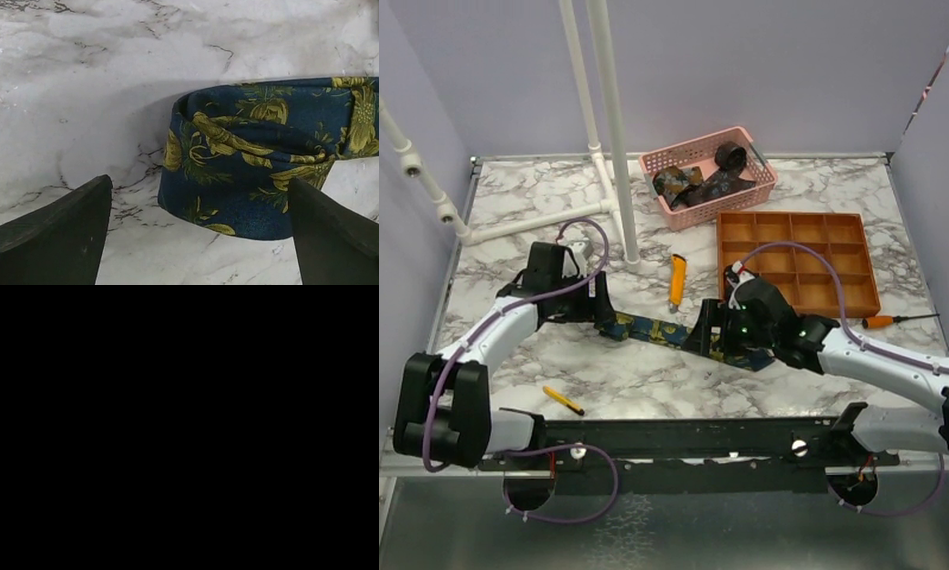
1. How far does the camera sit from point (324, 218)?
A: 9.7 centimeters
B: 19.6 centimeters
A
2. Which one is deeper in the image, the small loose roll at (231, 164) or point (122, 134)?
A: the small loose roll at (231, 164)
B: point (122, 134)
B
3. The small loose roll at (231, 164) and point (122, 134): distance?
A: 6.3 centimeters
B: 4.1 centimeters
A
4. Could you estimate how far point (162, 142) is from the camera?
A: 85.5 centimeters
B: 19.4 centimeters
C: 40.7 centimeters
B
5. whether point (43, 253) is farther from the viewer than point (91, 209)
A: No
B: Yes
A
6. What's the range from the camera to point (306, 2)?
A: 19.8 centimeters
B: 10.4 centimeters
A
